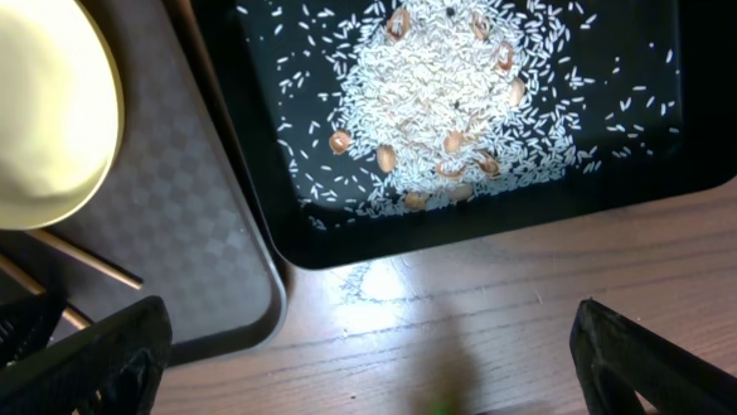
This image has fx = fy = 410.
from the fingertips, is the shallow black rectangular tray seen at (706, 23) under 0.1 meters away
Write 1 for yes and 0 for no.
0
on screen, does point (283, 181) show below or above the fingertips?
above
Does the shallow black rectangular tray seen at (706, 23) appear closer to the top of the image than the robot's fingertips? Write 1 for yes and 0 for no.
1
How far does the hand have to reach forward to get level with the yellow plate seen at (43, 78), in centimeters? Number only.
19.8
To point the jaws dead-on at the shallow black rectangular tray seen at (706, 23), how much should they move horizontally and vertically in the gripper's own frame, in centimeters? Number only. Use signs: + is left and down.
-18.4, -6.0
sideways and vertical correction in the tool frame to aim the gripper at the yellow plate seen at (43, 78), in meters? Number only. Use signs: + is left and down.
0.213, -0.025
